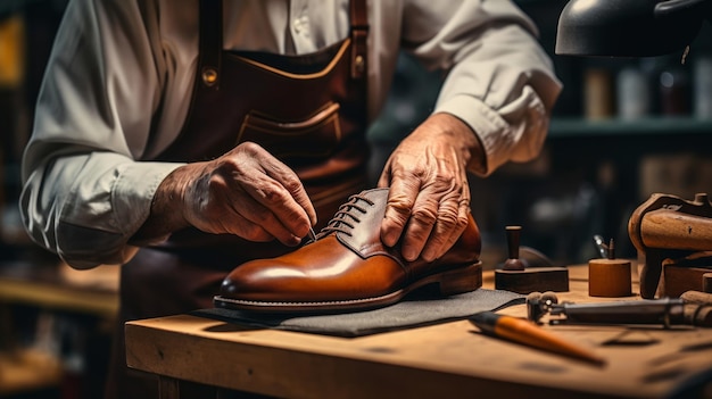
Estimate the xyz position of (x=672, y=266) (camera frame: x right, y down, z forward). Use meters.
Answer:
(0.42, 0.09, 1.22)

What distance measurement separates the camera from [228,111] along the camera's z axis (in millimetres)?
1541

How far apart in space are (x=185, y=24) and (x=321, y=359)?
78cm

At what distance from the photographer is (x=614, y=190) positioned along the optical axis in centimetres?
349

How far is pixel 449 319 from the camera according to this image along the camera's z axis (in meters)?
1.09

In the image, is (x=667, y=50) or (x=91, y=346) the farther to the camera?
(x=91, y=346)

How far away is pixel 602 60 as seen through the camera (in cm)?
361

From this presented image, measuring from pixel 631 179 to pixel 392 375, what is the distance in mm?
2902

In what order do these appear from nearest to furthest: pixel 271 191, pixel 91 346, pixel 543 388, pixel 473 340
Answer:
pixel 543 388 < pixel 473 340 < pixel 271 191 < pixel 91 346

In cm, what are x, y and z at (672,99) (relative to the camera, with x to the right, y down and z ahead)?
(110, -35, 319)

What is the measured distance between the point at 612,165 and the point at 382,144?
95 cm

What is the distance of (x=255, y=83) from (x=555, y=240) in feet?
7.44

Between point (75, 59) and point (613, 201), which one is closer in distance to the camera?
point (75, 59)

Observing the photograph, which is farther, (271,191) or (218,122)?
(218,122)

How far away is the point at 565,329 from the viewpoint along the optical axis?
1012 mm

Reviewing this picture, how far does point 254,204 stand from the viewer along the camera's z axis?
3.85ft

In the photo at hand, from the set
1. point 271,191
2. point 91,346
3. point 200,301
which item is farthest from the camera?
point 91,346

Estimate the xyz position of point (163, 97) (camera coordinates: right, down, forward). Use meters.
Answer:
(-0.33, -0.17, 1.56)

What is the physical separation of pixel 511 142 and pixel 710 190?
1.66m

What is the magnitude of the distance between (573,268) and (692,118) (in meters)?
1.69

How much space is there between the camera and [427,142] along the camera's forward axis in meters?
1.41

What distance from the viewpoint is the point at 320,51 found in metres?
1.61

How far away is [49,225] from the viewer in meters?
1.47
